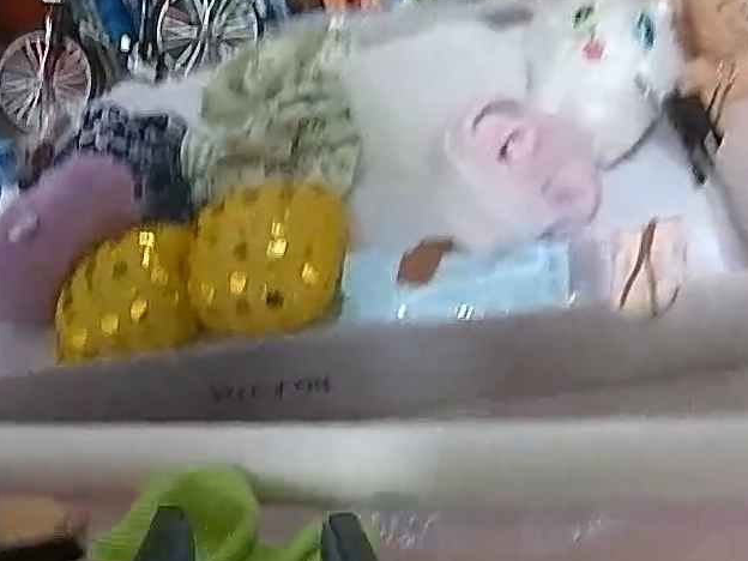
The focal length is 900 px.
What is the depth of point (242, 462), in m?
0.219
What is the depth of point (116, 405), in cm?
28.4
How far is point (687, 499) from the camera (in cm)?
18.0
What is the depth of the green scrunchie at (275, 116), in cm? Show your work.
Real size ≈ 6.1 cm
Edge pixels: (200, 118), (349, 107)
Size in pixels = √((349 - 200)² + (118 - 107)²) = 149 px
Depth = focal length × real size / size in pixels = 900 × 6.1 / 149 = 36.8 cm
